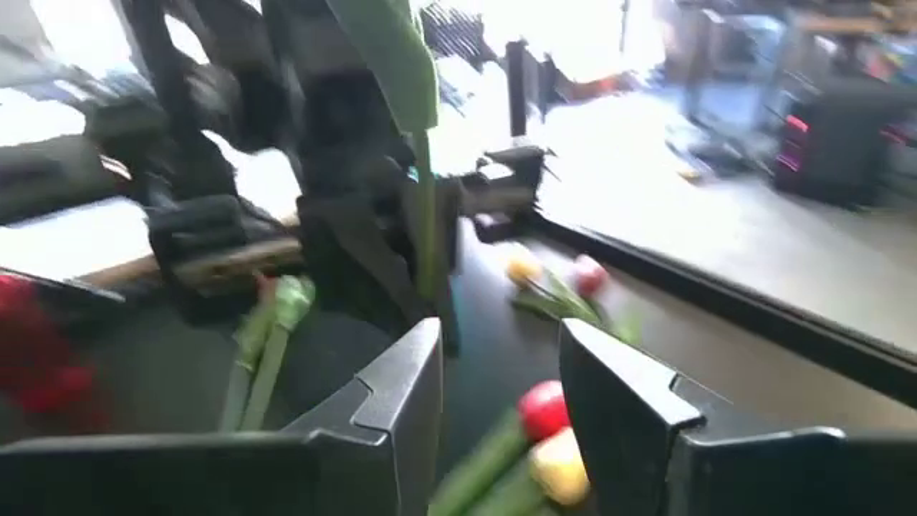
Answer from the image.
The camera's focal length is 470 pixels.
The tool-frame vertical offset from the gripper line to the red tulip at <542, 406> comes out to 0.16 m down.
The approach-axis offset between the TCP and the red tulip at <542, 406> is 0.18 m.
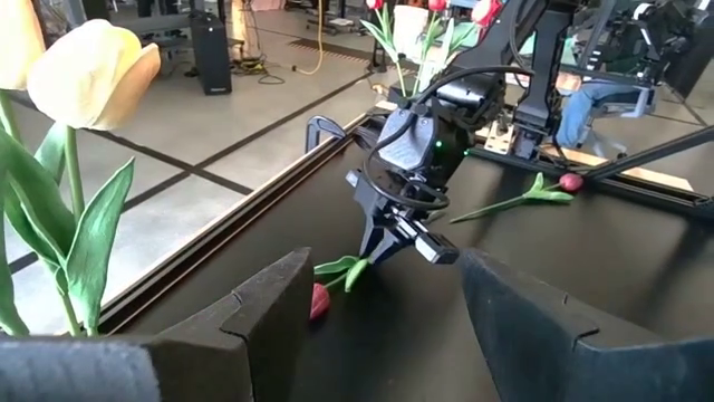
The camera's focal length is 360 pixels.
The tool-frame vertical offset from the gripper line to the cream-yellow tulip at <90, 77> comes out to 0.05 m up.
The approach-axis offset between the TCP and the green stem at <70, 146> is 0.06 m.
